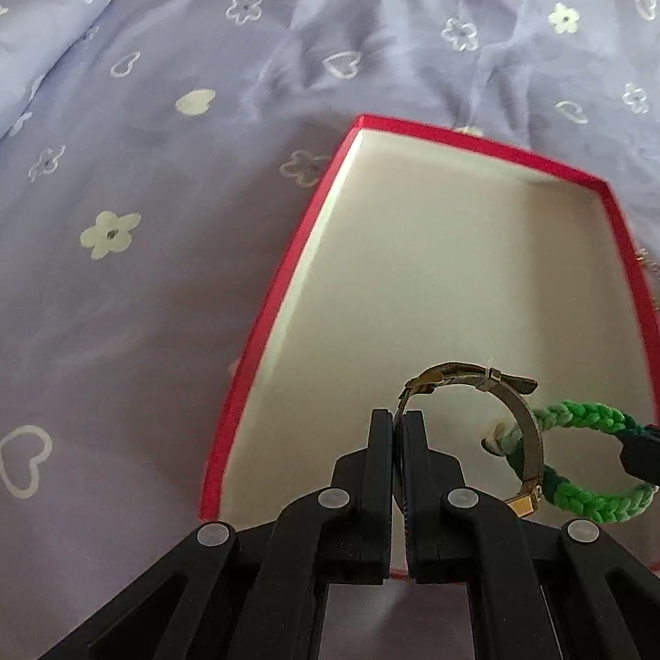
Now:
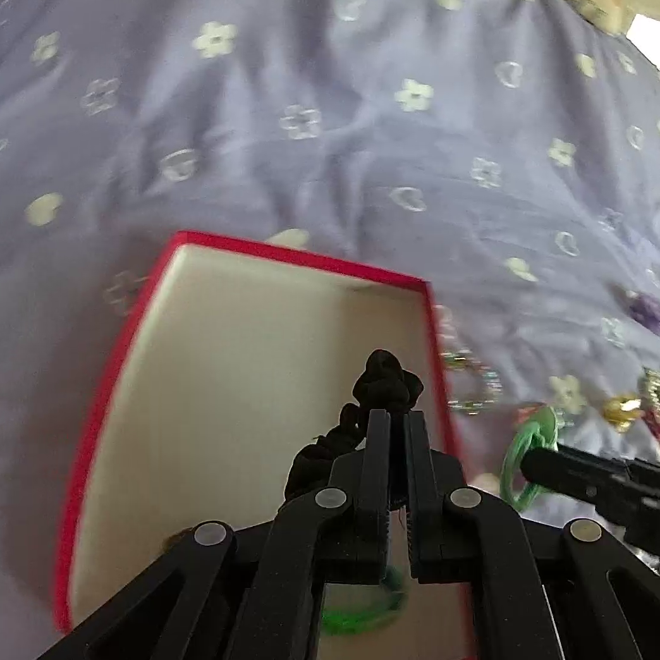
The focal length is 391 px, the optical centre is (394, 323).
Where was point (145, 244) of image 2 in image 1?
[318, 129]
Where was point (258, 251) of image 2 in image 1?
[445, 139]
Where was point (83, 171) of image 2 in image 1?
[235, 71]
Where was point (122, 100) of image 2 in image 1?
[271, 11]
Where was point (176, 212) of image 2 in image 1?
[347, 104]
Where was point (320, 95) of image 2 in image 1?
[476, 11]
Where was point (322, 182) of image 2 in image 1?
[489, 89]
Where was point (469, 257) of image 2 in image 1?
[633, 170]
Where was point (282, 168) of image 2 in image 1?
[448, 73]
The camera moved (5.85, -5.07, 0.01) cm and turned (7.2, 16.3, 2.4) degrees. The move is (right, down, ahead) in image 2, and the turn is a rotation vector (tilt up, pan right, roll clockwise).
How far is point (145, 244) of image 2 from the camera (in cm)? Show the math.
Match in image 1: (318, 129)
Lens distortion: too large to triangulate
Depth by eye ≈ 26.6 cm
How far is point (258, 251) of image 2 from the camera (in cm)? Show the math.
Match in image 1: (445, 139)
Lens distortion: too large to triangulate
Depth by eye ≈ 29.2 cm
